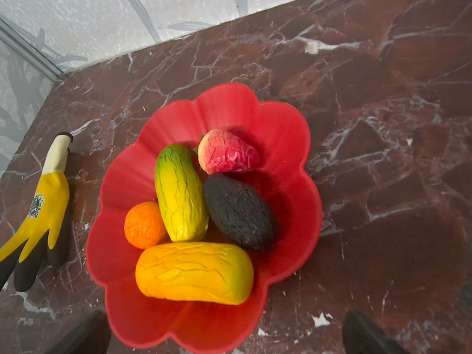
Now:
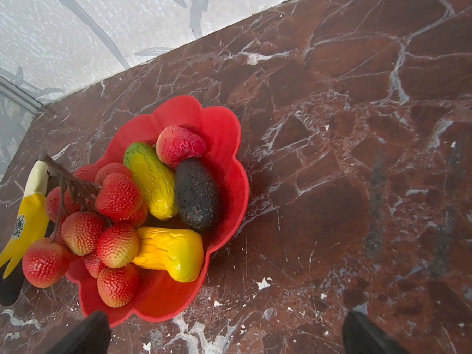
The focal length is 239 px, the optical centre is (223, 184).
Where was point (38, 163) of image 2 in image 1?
[59, 138]
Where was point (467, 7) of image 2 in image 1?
out of view
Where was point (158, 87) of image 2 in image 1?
[195, 68]
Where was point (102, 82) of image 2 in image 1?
[129, 55]
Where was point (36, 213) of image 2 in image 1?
[55, 193]
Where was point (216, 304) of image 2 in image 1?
[261, 332]
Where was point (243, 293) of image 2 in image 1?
[295, 326]
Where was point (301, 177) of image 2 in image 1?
[374, 198]
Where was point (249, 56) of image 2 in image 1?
[308, 43]
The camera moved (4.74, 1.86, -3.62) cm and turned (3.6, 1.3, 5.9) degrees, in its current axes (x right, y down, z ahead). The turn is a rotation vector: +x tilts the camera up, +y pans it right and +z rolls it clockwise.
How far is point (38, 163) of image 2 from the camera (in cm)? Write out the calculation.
Same point in image 1: (59, 138)
Lens distortion: small
Corrected for the turn = (59, 138) rotated by (-3.6, -1.3, -5.9) degrees = (49, 170)
Disparity in x = 49 − 38 = 11 px
Pixels from centre = 49 − 223 = -174 px
Depth = (focal length × move right − pixels from centre × move ahead) ÷ disparity = (239 × 4.74 − (-174) × (-3.62)) ÷ 11 = (1132.86 − 629.88) ÷ 11 = 502.98 ÷ 11 = 45.7 cm
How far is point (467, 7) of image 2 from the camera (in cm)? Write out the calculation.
Same point in image 1: out of view, so can't triangulate
Estimated depth ≈ 24.1 cm
